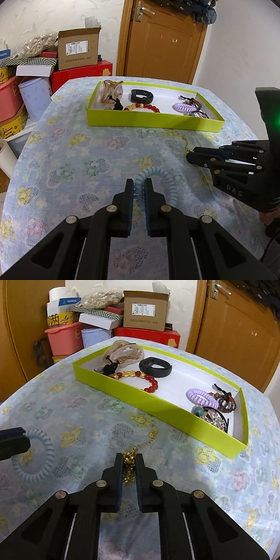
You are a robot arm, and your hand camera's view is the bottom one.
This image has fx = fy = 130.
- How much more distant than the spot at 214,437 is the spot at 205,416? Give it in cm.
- 2.7 centimetres
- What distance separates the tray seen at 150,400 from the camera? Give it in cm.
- 15.2 centimetres
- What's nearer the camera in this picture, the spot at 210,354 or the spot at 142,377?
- The spot at 142,377
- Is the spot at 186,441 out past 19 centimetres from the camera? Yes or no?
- No
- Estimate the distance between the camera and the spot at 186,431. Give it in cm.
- 15.1 centimetres
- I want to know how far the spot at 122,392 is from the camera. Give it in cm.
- 16.7 centimetres
